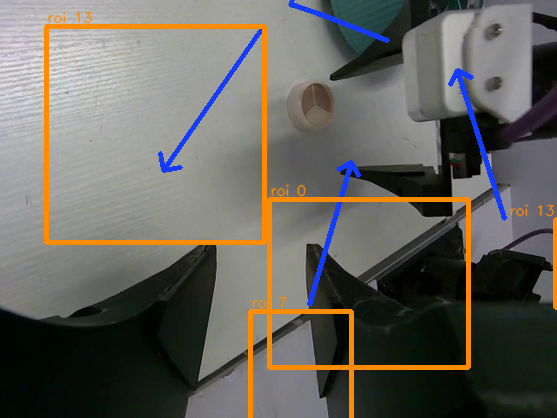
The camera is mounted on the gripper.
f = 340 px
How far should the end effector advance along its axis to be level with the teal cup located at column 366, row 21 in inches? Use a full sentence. The remaining forward travel before the fingers are even with the teal cup located at column 366, row 21 is 10 inches.
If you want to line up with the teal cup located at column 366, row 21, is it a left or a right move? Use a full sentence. The lateral correction needed for the teal cup located at column 366, row 21 is to the right.
